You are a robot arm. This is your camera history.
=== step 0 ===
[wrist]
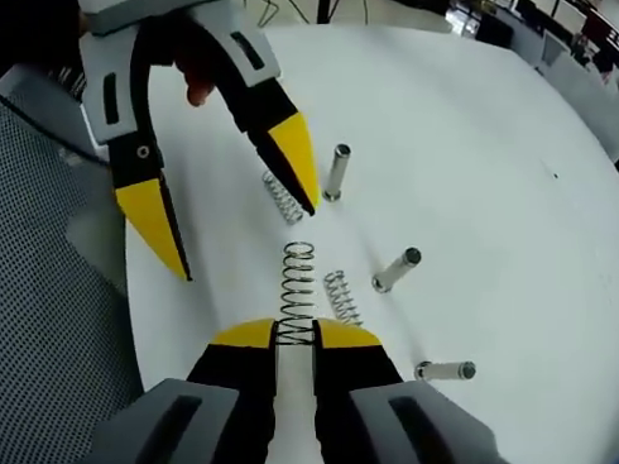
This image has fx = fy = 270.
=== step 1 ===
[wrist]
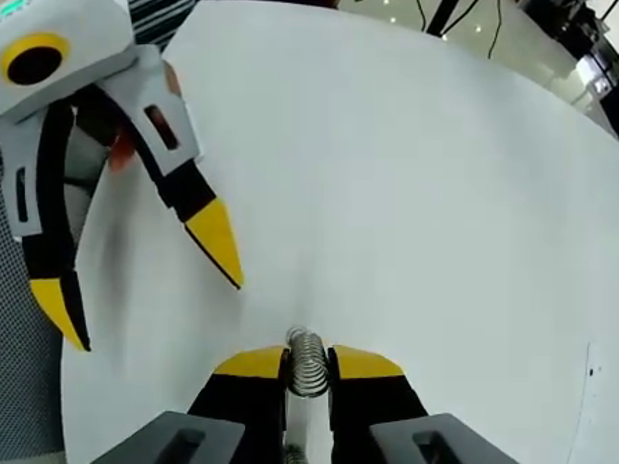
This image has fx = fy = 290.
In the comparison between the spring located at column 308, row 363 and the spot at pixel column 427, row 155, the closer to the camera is the spring located at column 308, row 363.
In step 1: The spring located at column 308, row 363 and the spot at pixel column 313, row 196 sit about fifteen centimetres from each other.
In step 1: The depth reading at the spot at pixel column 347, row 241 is twenty-two centimetres.
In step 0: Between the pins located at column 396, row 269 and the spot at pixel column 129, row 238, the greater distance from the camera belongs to the spot at pixel column 129, row 238.
